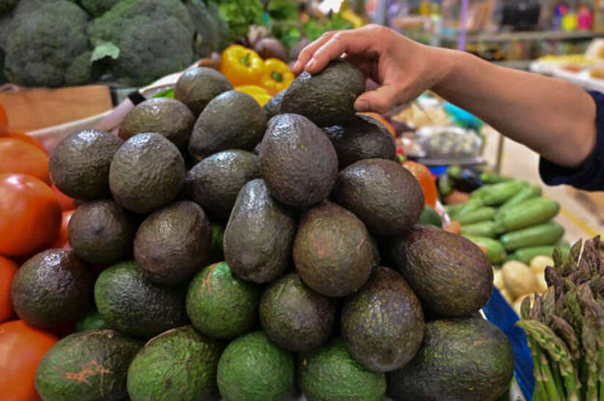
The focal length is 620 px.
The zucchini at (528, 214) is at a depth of 113.1 cm.
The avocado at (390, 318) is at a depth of 49.2 cm.
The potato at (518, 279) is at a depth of 93.7 cm.
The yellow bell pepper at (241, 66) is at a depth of 104.7 cm.
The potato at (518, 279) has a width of 5.8 cm.
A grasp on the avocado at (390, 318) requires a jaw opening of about 6.5 cm.
